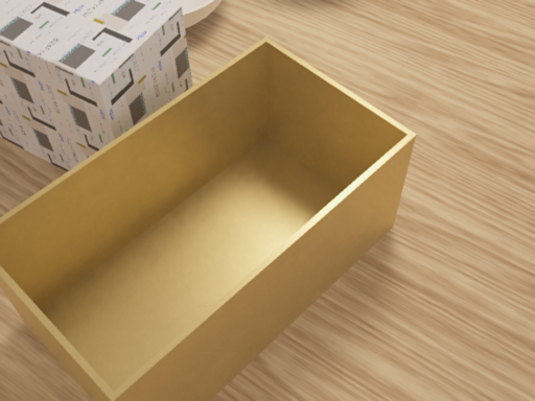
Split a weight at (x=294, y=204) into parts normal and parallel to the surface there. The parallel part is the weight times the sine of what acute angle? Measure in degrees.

0°.

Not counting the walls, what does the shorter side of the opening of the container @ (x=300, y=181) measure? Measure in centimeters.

13.4 cm.

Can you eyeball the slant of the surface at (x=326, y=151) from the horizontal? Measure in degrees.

90°.

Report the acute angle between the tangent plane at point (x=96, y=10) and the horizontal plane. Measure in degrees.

0°.

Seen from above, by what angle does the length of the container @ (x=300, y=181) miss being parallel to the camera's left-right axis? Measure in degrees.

45°.

